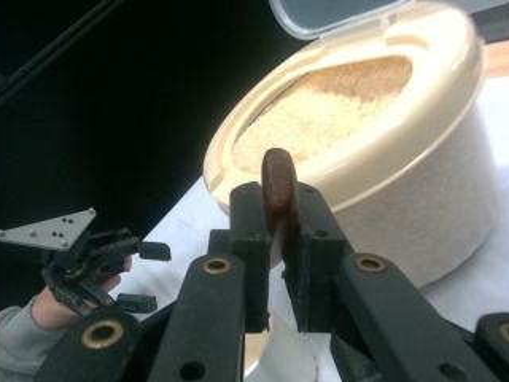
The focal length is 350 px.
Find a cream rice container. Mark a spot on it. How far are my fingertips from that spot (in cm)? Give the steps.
Where the fingertips would meet: pixel (268, 210), depth ≈ 11.2 cm
Cream rice container: pixel (365, 105), depth ≈ 25.8 cm
Ahead = object depth - fingertip depth = 25.8 - 11.2 = 14.6 cm
Right of the fingertips ≈ 8.4 cm
Down from the fingertips ≈ -7.0 cm
Straight-line distance = sqrt(ahead^2 + right^2 + down^2) = sqrt(14.6^2 + 8.4^2 + (-7.0)^2) = 18.2 cm
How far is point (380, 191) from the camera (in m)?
0.186
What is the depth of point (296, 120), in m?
0.281
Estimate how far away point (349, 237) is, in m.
0.208
